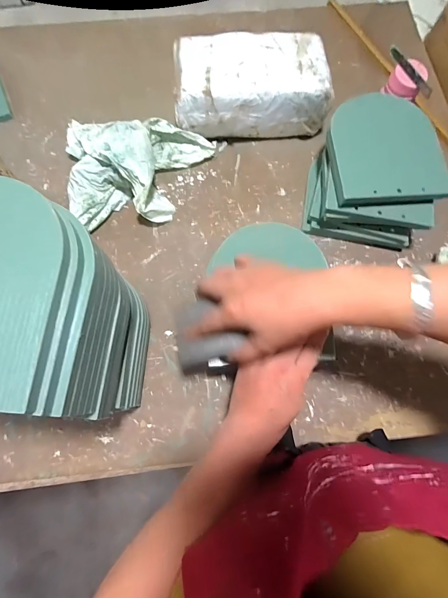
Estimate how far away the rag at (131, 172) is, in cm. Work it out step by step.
Endpoints: (66, 145), (225, 145)
Physical size ≈ 24.9 cm
Size in the image = 225 - 66 = 159 px
Focal length ≈ 300 px
Distance from the camera = focal length · physical size / size in the image = 300 · 24.9 / 159 = 47.0 cm
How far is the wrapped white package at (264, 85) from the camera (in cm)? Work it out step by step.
Endpoints: (176, 87), (333, 87)
Physical size ≈ 25.7 cm
Size in the image = 333 - 176 = 157 px
Distance from the camera = focal length · physical size / size in the image = 300 · 25.7 / 157 = 49.1 cm
